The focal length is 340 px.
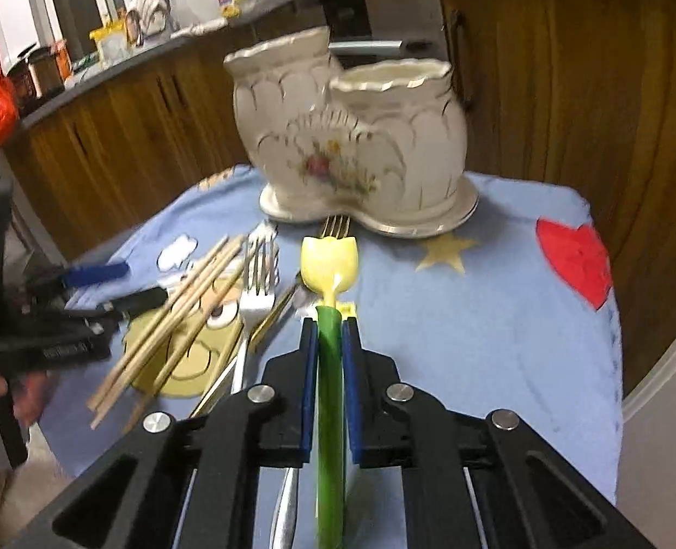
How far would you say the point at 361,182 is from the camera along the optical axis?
0.211 metres

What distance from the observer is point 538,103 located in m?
0.309

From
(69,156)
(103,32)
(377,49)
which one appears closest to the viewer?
(377,49)

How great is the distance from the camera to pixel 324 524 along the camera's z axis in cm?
10.0

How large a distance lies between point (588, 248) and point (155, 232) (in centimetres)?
40.1

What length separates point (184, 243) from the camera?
30.2cm

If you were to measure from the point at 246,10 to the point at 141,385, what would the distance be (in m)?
1.571

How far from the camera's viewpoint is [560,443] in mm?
116

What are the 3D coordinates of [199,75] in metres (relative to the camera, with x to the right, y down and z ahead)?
(-0.544, -0.772, 1.068)

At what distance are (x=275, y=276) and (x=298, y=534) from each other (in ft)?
0.568

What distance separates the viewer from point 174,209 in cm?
33.7

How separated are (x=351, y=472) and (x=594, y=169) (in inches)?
14.96

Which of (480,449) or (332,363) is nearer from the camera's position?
(480,449)

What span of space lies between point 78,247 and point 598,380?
1692mm

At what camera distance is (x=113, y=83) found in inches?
35.75

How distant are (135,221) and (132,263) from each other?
121.9 cm

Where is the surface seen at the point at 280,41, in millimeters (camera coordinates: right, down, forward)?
(-36, -149, 175)

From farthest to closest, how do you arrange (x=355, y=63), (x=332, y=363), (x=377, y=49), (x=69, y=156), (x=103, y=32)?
(x=103, y=32) → (x=69, y=156) → (x=355, y=63) → (x=377, y=49) → (x=332, y=363)

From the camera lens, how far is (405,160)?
18.2 cm

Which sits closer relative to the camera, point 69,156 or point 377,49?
point 377,49

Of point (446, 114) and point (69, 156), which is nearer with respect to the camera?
point (446, 114)

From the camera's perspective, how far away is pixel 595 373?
0.438 feet

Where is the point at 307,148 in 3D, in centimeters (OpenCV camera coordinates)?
(-2.0, -8.4, 21.4)
